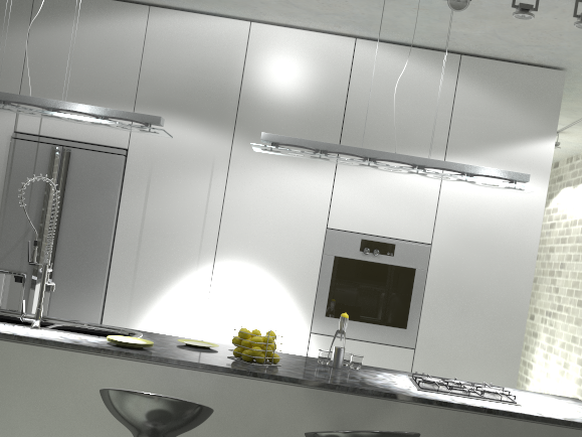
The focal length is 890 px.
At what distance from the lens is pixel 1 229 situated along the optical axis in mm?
5902

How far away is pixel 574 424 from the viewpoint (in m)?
3.92

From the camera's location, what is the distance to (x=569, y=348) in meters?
8.44

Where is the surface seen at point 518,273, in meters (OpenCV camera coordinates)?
(1.50, 0.36, 5.83)

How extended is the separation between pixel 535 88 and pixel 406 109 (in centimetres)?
86

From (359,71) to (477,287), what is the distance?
1.62 metres

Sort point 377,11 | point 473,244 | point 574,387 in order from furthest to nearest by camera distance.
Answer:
1. point 574,387
2. point 473,244
3. point 377,11

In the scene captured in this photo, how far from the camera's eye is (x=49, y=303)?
5870 millimetres

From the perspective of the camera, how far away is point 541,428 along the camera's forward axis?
3920 millimetres

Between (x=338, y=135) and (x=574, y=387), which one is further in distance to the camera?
(x=574, y=387)

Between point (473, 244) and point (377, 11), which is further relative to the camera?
point (473, 244)

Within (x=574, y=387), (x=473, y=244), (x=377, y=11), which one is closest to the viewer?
(x=377, y=11)

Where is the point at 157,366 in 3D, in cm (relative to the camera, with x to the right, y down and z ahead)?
(-60, 66, 398)

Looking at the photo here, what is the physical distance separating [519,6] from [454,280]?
6.71 feet

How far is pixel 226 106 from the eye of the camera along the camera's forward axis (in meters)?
5.93

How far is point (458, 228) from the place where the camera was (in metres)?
5.86

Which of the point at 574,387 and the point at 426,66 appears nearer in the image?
the point at 426,66

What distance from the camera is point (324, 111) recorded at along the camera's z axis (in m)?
5.91

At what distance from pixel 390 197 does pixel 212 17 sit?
166 centimetres

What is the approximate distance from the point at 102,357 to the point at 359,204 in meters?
2.40

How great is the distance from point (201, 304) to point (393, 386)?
6.68ft

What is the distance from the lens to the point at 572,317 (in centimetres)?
851

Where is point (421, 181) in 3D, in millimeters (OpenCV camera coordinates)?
(862, -241, 5873)
